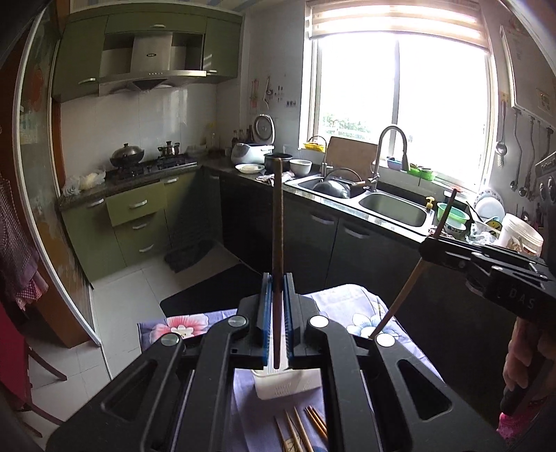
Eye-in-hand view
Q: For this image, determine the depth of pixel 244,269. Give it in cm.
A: 174.7
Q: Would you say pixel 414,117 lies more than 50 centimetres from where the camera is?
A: yep
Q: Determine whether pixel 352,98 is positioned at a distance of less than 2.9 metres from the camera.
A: yep
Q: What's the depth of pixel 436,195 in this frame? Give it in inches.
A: 39.8
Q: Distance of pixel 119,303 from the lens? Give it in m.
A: 1.253
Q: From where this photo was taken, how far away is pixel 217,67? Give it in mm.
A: 1545
